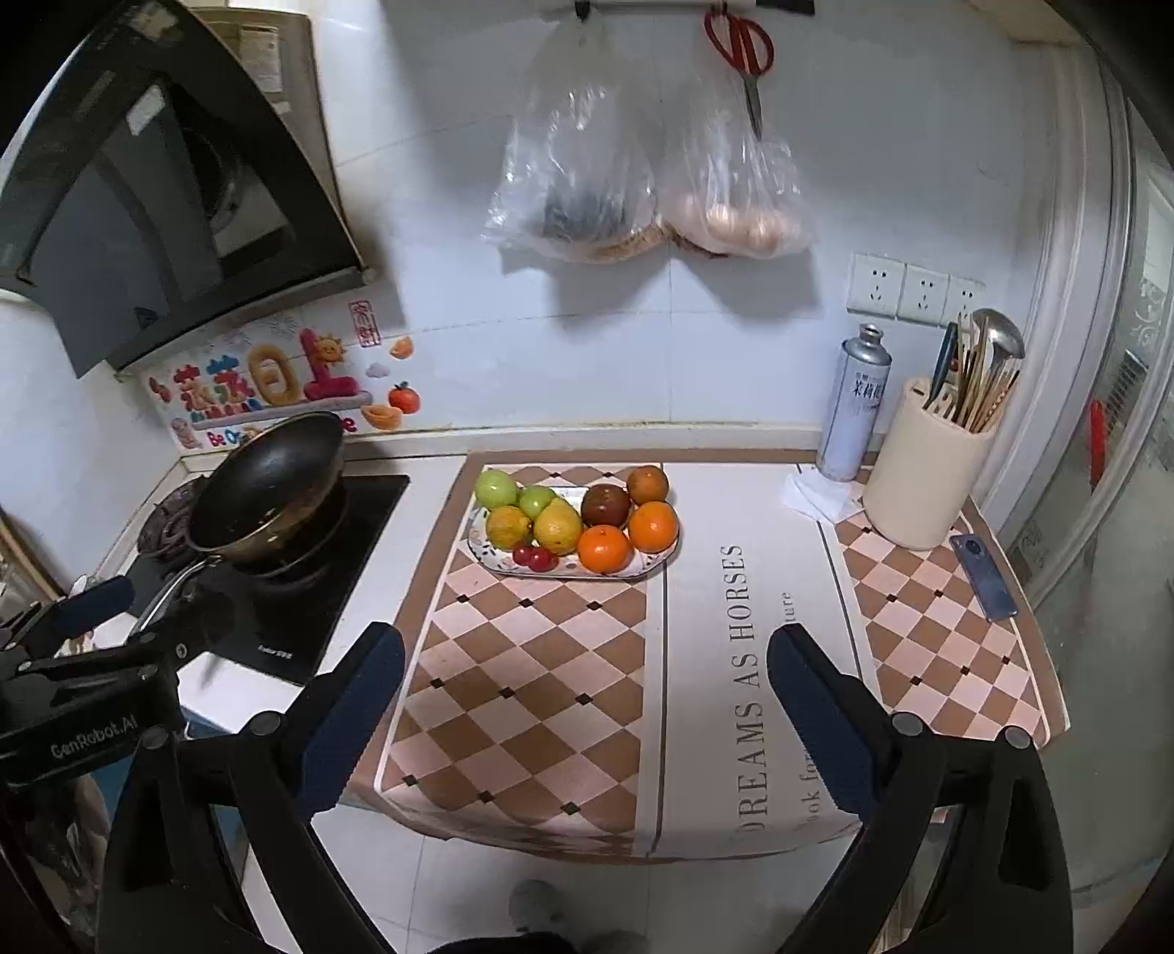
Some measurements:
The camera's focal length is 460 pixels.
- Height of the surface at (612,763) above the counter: 0 millimetres
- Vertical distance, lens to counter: 451 millimetres
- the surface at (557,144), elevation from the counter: 474 millimetres
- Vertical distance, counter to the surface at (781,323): 221 millimetres
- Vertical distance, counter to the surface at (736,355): 165 millimetres
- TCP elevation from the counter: 337 millimetres
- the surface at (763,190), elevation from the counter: 420 millimetres
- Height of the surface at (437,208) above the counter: 418 millimetres
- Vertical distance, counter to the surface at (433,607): 0 millimetres
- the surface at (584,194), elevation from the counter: 414 millimetres
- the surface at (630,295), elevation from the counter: 258 millimetres
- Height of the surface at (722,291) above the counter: 265 millimetres
